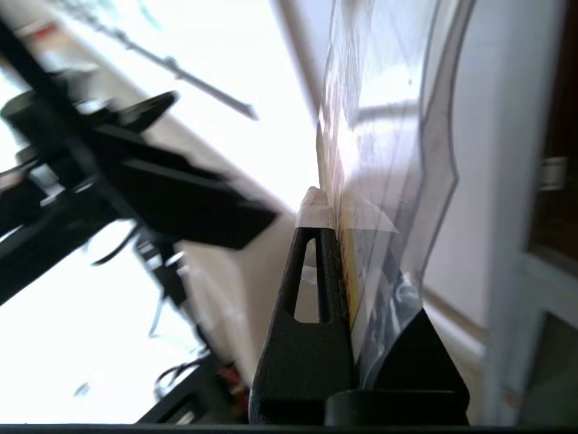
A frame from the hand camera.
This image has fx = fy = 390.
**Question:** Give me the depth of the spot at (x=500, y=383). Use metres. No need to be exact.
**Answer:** 0.65 metres

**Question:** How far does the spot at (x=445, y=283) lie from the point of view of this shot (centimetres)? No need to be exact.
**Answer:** 111 centimetres

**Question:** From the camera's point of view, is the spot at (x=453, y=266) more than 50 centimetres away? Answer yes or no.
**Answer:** yes

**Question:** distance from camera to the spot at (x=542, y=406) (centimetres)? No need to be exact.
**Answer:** 58 centimetres

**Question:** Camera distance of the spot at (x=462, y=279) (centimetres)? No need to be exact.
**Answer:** 101 centimetres

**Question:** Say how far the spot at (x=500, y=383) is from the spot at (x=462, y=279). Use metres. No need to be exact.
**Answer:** 0.39 metres

